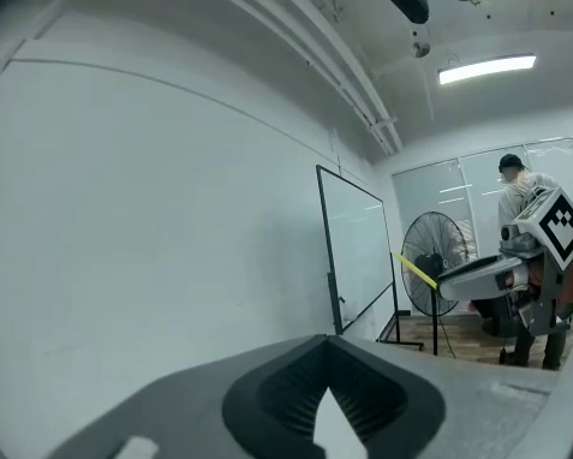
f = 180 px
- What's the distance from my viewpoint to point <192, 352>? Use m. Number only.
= 0.60
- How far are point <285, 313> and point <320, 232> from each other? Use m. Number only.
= 0.64
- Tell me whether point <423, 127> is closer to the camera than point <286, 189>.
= no
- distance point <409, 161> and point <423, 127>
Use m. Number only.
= 0.60
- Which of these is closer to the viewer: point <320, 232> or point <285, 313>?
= point <285, 313>
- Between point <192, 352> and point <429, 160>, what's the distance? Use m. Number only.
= 3.18
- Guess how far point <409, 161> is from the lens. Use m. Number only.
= 2.26
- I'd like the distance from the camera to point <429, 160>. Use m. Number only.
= 2.04
